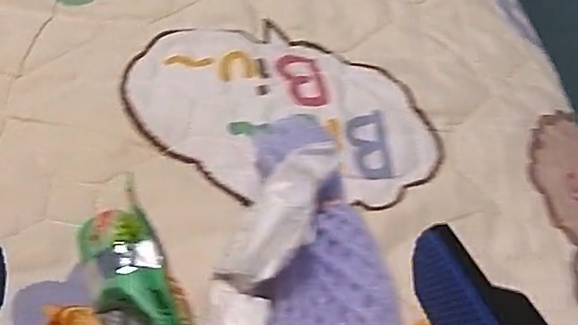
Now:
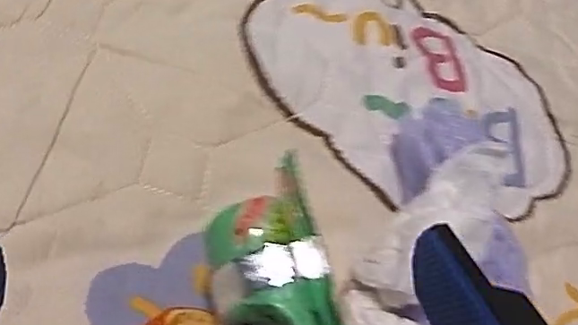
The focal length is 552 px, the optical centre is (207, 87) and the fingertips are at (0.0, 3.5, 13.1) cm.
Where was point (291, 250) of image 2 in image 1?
[134, 247]
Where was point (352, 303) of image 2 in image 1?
[213, 290]
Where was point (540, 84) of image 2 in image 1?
[407, 84]
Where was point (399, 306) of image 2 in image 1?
[249, 288]
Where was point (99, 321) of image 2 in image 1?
out of view
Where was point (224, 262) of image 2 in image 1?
[88, 262]
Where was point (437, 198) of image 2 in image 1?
[270, 195]
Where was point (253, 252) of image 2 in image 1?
[105, 251]
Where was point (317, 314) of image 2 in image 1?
[158, 292]
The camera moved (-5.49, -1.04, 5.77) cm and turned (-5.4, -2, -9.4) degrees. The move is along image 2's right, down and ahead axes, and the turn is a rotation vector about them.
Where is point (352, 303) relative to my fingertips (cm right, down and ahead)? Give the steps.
Match in image 1: (213, 290)
Lens distortion: too large to triangulate
Depth by eye: about 18.7 cm
Right of the camera: about 5.3 cm
Down from the camera: about 8.0 cm
From the fingertips = (right, down, depth) - fingertips = (5.3, 8.0, 18.7) - (0.0, 3.5, 13.1) = (5.3, 4.5, 5.6) cm
Would the fingertips close on that exact spot? no
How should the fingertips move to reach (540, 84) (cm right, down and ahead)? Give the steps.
Match in image 1: (407, 84)
Lens distortion: too large to triangulate
Depth by eye: about 29.8 cm
Right of the camera: about 20.7 cm
Down from the camera: about -0.2 cm
From the fingertips = (right, down, depth) - fingertips = (20.7, -0.2, 29.8) - (0.0, 3.5, 13.1) = (20.7, -3.7, 16.7) cm
Would the fingertips close on that exact spot? no
